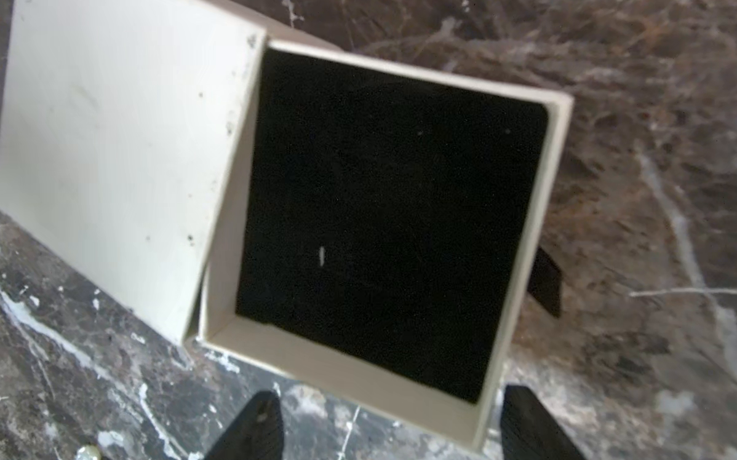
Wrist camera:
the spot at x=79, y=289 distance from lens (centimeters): 18.5
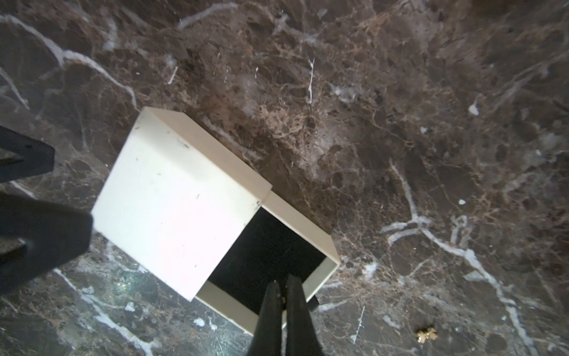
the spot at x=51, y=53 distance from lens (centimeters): 13.9
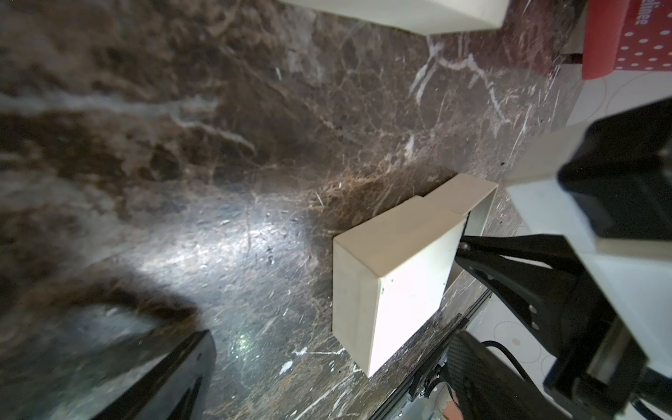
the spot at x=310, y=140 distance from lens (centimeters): 10.0
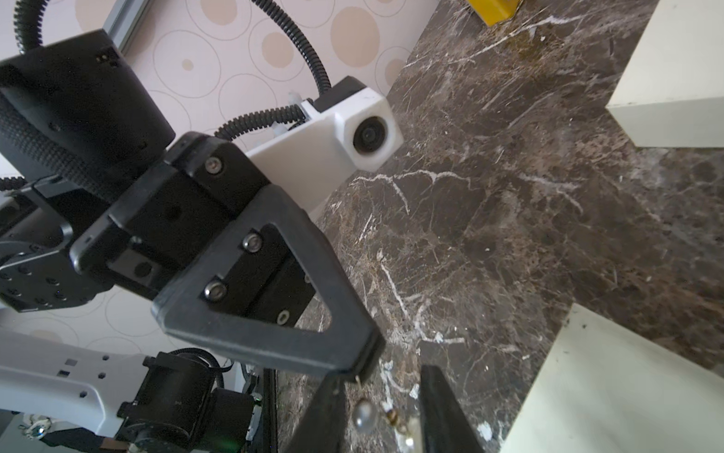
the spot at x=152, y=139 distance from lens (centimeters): 17.3
